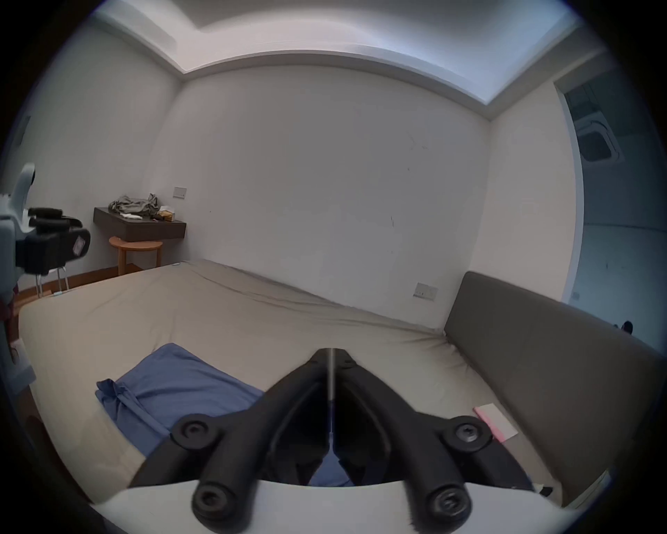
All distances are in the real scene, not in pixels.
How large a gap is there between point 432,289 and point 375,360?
78.9 centimetres

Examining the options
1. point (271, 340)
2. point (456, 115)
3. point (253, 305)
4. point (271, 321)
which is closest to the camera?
point (271, 340)

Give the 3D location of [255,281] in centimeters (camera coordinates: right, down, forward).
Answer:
(-53.0, 9.6, 127.7)

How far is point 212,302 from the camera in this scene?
836mm

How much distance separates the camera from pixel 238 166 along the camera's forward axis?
1279 millimetres

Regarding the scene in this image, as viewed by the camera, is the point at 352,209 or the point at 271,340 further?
the point at 352,209

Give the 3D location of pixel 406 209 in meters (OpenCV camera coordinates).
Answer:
(0.501, -0.392, 1.250)

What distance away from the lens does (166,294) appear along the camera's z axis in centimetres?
72.5

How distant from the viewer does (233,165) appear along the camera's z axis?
1279mm

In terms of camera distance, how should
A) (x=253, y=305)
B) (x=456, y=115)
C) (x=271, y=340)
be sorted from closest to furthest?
1. (x=271, y=340)
2. (x=253, y=305)
3. (x=456, y=115)

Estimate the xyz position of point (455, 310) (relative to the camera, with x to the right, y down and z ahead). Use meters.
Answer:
(0.875, 0.311, 1.215)

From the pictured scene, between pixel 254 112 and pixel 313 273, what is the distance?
140.1 cm

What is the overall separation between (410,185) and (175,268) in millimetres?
1687

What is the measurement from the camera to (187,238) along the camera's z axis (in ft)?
4.594

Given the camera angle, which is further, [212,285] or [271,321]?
[212,285]

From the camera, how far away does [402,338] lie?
1.062 metres

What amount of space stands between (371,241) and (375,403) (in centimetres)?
128.4

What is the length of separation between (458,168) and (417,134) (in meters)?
0.389

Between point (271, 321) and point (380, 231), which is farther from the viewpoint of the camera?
point (380, 231)

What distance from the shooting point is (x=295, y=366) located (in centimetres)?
62.8

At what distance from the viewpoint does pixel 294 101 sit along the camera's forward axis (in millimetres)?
1161

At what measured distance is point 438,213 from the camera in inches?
48.61

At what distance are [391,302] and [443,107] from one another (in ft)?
5.336
